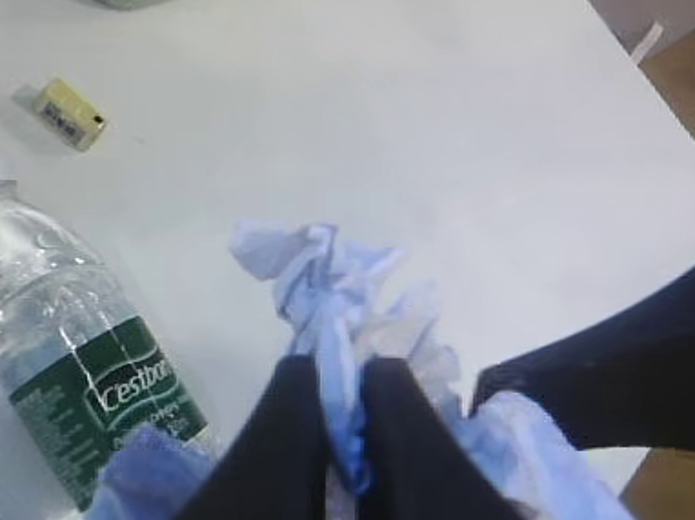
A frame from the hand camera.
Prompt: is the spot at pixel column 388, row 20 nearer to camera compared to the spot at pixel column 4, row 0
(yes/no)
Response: no

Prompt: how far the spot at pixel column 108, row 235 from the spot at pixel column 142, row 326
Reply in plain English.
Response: distance from the spot at pixel column 108, row 235 to the spot at pixel column 142, row 326 is roughly 7.7 centimetres

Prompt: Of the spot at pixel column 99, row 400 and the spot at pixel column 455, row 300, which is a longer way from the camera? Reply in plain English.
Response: Comparing how far the spot at pixel column 99, row 400 and the spot at pixel column 455, row 300 are from the camera, the farther is the spot at pixel column 455, row 300.

